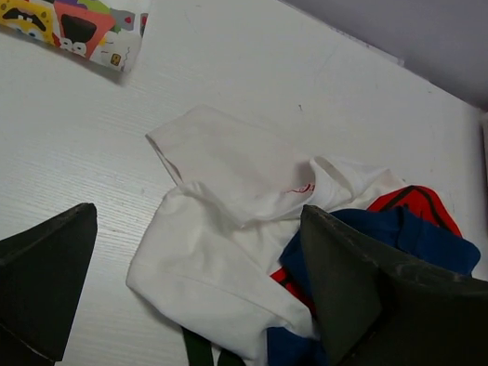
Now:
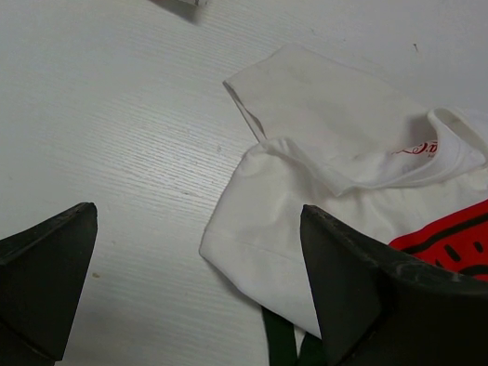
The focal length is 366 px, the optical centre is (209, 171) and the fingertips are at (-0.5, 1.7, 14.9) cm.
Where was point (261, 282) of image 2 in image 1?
[181, 306]
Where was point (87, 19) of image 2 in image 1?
[23, 79]
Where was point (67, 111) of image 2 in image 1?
[2, 160]
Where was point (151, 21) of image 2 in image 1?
[82, 83]
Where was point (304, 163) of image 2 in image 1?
[214, 202]
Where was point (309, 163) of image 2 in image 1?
[218, 202]
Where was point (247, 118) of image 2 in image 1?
[166, 165]
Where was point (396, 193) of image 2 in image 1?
[288, 224]
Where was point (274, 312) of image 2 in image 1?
[194, 332]
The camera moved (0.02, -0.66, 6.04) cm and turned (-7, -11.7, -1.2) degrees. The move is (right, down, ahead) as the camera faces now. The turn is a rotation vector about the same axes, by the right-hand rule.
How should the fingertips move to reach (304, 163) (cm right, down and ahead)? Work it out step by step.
Match in image 1: (214, 202)
Lens distortion: small
Corrected for the turn = (214, 202) rotated by (7, 11.7, 1.2) degrees = (290, 158)
Parallax in x = 290 - 304 = -14 px
Pixels from centre = 290 - 209 = 81 px
Depth = (focal length * move right - pixels from centre * move ahead) / parallax = (366 * 0.02 - 81 * 6.04) / (-14) = (7.32 - 489.24) / (-14) = -481.92 / (-14) = 34.4 cm
Right of the camera = (x - centre x) * depth / focal length = (304 - 209) * 34.4 / 366 = 8.9 cm
Down from the camera = (y - centre y) * depth / focal length = (163 - 171) * 34.4 / 366 = -0.8 cm
From the fingertips = (right, down, depth) - fingertips = (8.9, -0.8, 34.4) - (-0.5, 1.7, 14.9) = (9.4, -2.5, 19.5) cm
Between the fingers? no
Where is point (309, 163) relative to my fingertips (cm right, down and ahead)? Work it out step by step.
Match in image 1: (218, 202)
Lens distortion: small
Corrected for the turn = (218, 202) rotated by (7, 11.7, 1.2) degrees = (294, 158)
Parallax in x = 294 - 309 = -15 px
Pixels from centre = 294 - 209 = 85 px
Depth = (focal length * move right - pixels from centre * move ahead) / parallax = (366 * 0.02 - 85 * 6.04) / (-15) = (7.32 - 513.4) / (-15) = -506.08 / (-15) = 33.7 cm
Right of the camera = (x - centre x) * depth / focal length = (309 - 209) * 33.7 / 366 = 9.2 cm
Down from the camera = (y - centre y) * depth / focal length = (163 - 171) * 33.7 / 366 = -0.7 cm
From the fingertips = (right, down, depth) - fingertips = (9.2, -0.7, 33.7) - (-0.5, 1.7, 14.9) = (9.7, -2.4, 18.8) cm
Between the fingers? no
